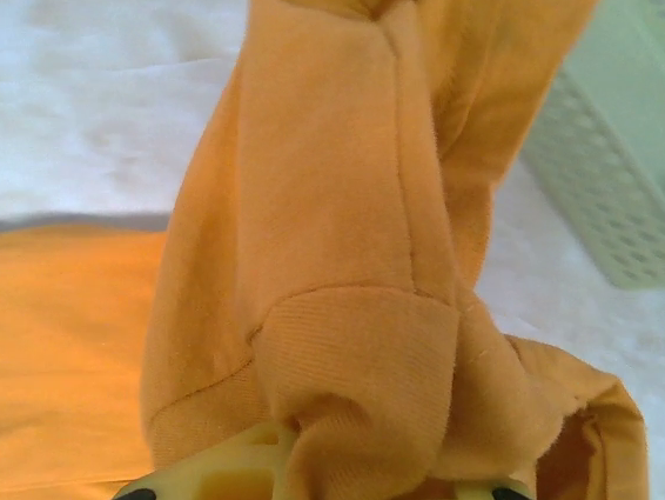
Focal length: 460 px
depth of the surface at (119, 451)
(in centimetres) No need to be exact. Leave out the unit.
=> 24
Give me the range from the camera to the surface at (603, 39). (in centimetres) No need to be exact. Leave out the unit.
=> 41
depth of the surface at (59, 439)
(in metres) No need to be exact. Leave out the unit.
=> 0.23
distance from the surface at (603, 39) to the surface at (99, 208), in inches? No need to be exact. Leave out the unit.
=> 17
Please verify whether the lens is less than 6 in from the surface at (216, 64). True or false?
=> False.
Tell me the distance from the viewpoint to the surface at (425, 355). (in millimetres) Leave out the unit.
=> 64
